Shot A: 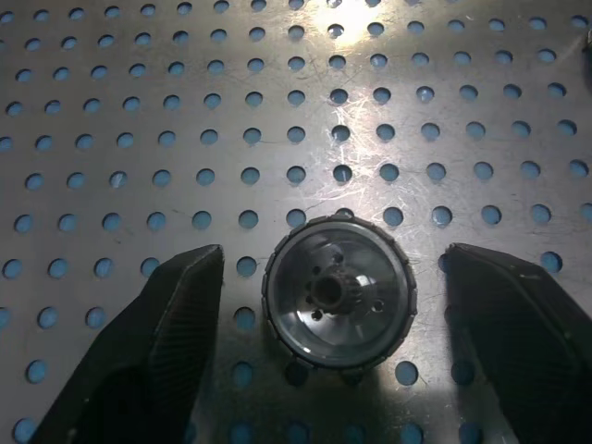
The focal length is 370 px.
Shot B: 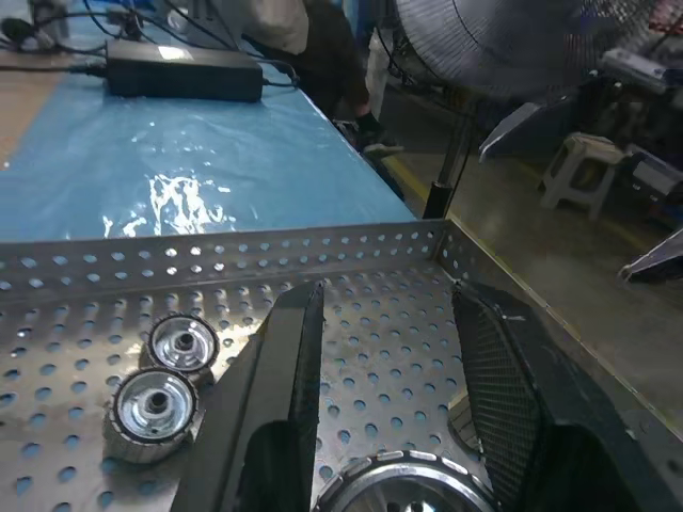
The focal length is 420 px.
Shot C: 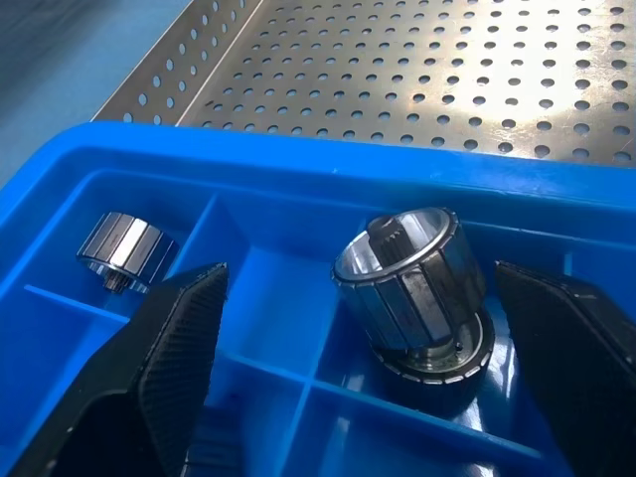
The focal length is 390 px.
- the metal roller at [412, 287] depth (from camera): 90 millimetres.
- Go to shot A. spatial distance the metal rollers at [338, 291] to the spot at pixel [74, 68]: 133 millimetres.
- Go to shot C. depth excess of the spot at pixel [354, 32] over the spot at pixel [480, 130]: 60 millimetres.
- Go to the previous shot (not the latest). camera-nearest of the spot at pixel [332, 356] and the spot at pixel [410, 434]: The spot at pixel [410, 434].
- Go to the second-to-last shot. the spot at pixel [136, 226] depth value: 313 millimetres.
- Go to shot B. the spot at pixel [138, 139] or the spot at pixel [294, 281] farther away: The spot at pixel [138, 139].
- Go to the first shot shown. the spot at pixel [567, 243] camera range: 109 millimetres.
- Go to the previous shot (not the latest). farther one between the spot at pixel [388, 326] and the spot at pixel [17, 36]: The spot at pixel [17, 36].
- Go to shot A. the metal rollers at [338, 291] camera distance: 87 millimetres.
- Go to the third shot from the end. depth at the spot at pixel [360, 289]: 87 millimetres.
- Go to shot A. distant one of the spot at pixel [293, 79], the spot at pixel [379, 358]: The spot at pixel [293, 79].
